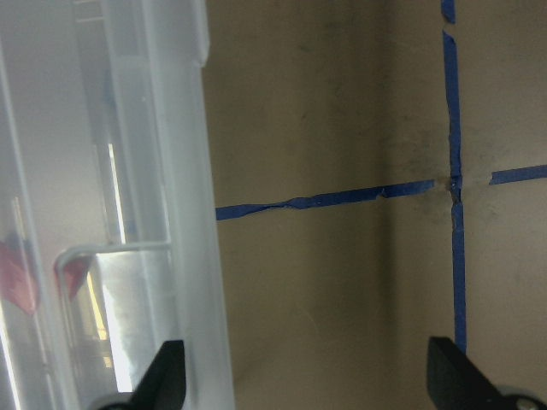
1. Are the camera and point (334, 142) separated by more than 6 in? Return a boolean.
True
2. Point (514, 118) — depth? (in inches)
In camera coordinates, point (514, 118) has a depth of 12.1 in.
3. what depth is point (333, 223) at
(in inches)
In camera coordinates, point (333, 223) has a depth of 12.5 in.
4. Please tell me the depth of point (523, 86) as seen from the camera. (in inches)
From the look of it, point (523, 86) is 12.0 in from the camera.
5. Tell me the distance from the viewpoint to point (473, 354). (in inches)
In this image, the depth of point (473, 354) is roughly 13.6 in.
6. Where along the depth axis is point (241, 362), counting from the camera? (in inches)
Point (241, 362) is at a depth of 13.2 in.
